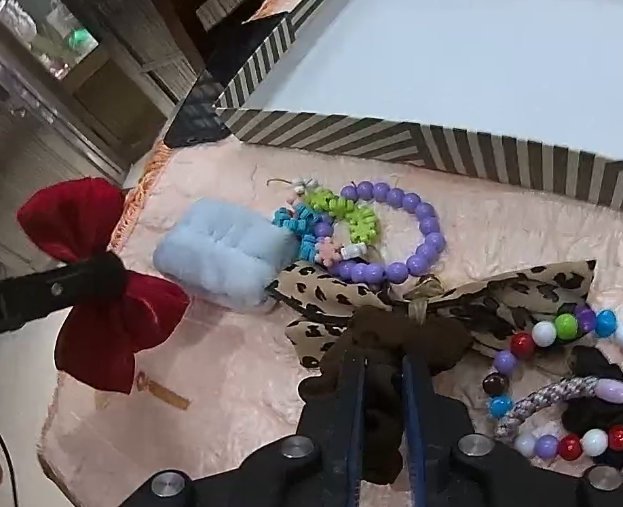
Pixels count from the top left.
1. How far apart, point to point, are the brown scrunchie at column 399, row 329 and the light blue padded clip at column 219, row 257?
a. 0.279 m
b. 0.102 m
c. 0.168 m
b
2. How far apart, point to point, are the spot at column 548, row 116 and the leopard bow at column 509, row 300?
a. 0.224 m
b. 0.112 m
b
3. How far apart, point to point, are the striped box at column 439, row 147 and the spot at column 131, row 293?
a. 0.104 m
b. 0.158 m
b
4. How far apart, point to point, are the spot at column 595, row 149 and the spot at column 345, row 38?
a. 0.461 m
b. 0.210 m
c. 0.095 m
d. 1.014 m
b
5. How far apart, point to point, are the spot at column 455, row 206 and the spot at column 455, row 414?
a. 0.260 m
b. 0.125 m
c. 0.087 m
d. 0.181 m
b
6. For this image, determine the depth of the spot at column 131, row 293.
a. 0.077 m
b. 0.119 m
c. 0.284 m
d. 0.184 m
d
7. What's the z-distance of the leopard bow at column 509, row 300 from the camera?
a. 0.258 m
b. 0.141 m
b
